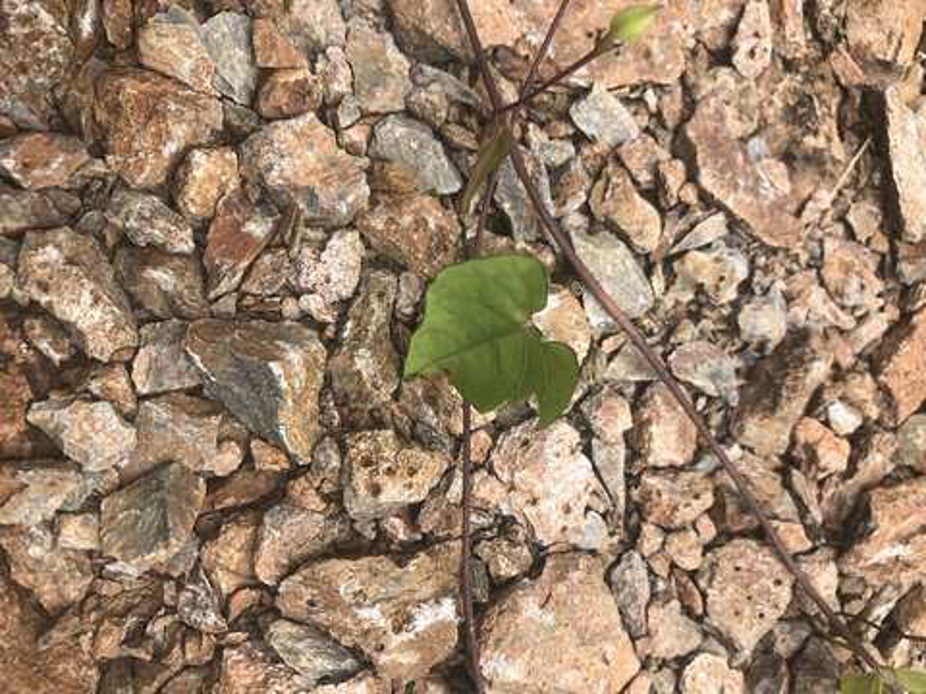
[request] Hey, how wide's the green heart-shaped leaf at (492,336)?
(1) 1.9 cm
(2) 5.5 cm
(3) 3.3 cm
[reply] 2
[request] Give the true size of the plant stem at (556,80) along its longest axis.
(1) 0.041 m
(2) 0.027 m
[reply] 1
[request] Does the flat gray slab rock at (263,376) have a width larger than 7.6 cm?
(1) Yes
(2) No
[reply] 2
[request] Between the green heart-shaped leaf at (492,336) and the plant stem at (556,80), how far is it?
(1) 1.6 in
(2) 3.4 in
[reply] 2
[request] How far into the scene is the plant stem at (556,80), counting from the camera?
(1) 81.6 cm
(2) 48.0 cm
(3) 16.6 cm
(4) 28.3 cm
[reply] 2
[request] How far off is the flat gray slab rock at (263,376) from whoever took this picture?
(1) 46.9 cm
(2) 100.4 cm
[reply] 1
